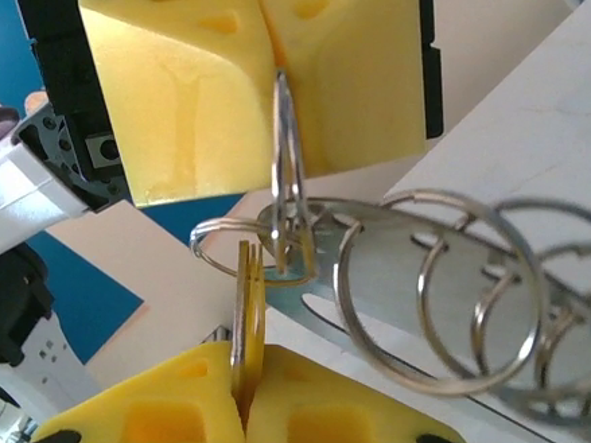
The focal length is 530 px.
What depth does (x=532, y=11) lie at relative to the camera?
74.0 centimetres

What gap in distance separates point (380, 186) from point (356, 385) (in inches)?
29.51

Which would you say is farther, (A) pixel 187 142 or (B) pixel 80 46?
(B) pixel 80 46

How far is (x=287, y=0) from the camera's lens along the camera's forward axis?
0.219 ft

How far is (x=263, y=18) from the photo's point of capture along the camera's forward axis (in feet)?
0.212

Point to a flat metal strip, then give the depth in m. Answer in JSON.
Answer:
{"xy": [247, 311], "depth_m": 0.079}

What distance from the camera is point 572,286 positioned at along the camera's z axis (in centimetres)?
43.6

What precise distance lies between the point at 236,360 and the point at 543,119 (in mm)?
599

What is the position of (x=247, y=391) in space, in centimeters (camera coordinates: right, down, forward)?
(-0.7, 2.4, 7.5)

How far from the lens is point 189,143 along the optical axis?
2.72 inches

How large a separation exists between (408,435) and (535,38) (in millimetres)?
811

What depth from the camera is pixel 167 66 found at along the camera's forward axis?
64 millimetres

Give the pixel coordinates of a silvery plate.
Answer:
(392,325)

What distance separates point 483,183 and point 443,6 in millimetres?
279

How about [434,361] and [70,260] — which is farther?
[70,260]

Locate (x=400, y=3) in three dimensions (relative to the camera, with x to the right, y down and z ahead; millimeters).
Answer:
(14, -29, 70)

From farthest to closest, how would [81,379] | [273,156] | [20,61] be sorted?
[20,61], [81,379], [273,156]

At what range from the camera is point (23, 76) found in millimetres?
693

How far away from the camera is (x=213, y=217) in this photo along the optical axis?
0.806 m

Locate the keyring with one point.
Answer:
(286, 163)
